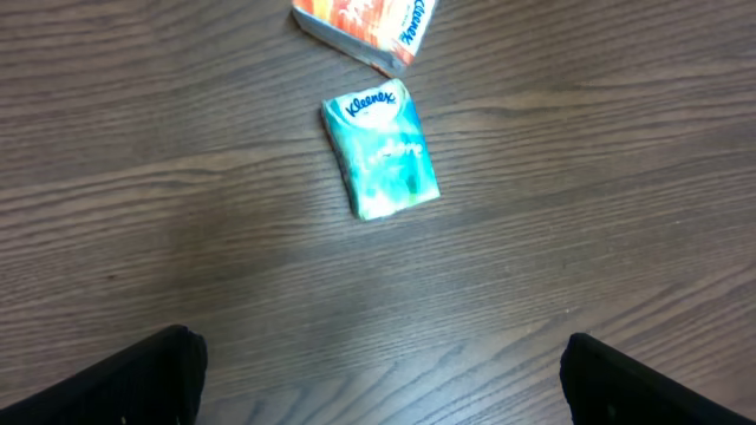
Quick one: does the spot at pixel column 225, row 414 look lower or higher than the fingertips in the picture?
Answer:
Lower.
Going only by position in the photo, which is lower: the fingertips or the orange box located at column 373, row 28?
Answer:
The fingertips.
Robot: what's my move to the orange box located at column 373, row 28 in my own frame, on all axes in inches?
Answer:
Left by 0.1 in, up by 2.8 in, forward by 6.7 in.
